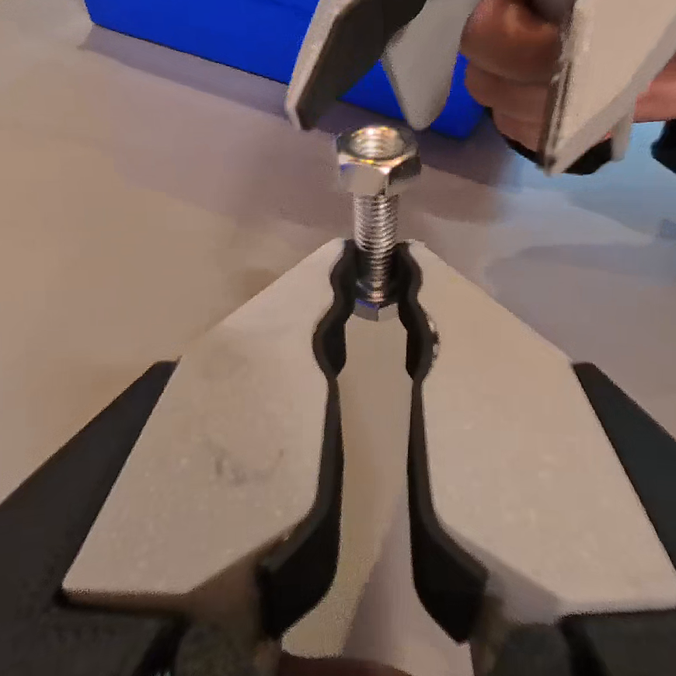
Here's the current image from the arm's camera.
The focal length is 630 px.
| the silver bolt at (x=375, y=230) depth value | 12.8 cm |
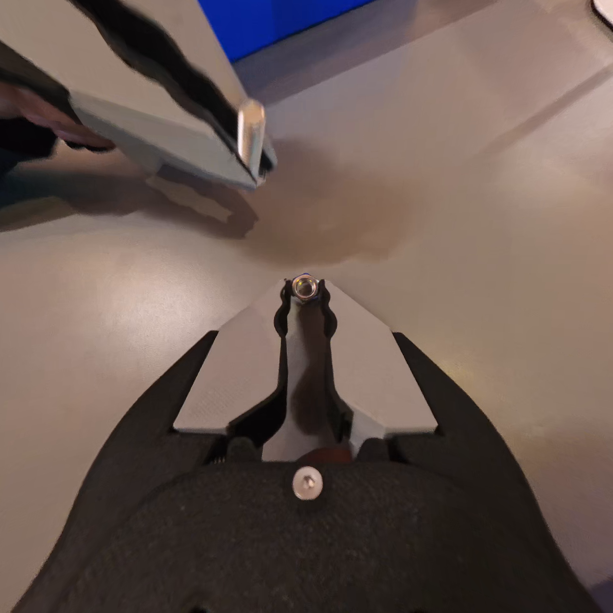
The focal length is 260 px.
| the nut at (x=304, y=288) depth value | 15.1 cm |
